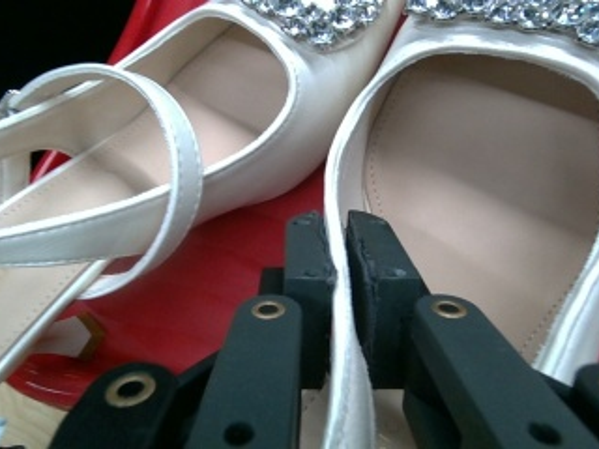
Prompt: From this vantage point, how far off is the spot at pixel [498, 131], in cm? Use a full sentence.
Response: The spot at pixel [498, 131] is at a depth of 11.5 cm.

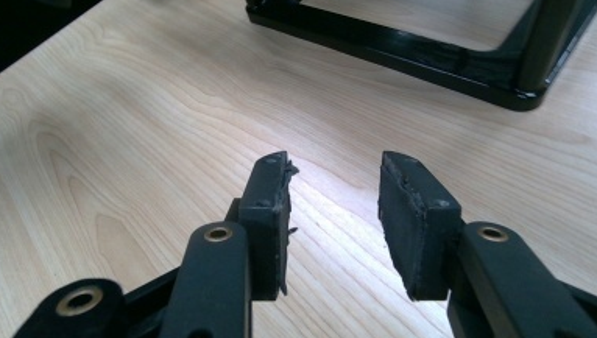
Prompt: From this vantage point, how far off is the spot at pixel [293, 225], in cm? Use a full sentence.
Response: The spot at pixel [293, 225] is at a depth of 20.6 cm.

